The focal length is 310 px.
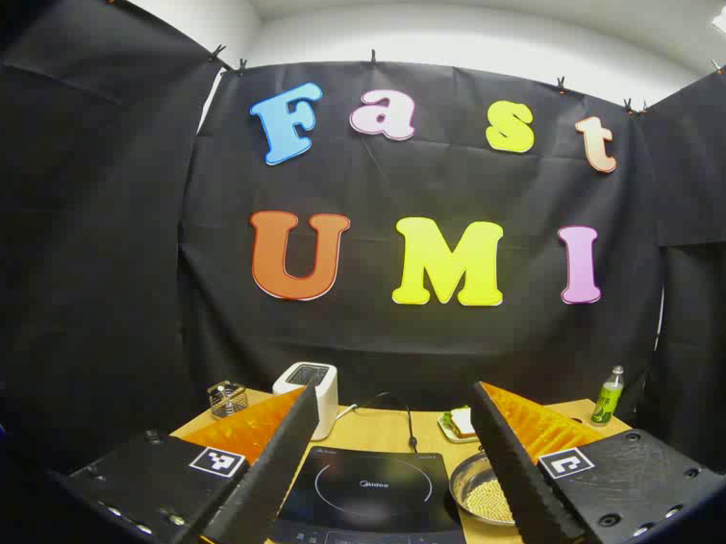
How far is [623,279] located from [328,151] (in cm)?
115.3

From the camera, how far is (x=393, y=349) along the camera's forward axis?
894 mm

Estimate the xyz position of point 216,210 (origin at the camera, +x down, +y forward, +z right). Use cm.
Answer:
(-22.6, 93.4, -49.9)

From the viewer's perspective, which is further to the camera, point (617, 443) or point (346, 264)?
point (346, 264)

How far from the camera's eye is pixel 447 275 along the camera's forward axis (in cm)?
90.1

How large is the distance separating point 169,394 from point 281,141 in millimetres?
1025

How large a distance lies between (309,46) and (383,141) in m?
1.25

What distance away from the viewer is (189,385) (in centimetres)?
83.6

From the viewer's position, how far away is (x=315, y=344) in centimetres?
89.7

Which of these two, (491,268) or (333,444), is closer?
(333,444)

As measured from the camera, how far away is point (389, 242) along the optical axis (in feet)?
3.02

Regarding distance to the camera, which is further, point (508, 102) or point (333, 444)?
point (508, 102)

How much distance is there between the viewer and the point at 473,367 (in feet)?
2.81

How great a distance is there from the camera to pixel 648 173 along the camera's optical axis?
2.569 ft

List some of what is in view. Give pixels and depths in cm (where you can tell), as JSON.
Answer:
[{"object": "white toaster", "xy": [328, 397], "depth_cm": 63.8}, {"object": "black induction cooktop", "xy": [365, 499]}, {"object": "pot", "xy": [483, 493]}, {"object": "small wire holder", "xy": [228, 398]}]

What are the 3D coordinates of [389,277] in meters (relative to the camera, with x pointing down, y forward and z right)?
(0.018, 0.914, 0.080)

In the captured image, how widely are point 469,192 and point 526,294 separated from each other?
41.1 centimetres

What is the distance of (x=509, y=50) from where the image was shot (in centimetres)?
112.1
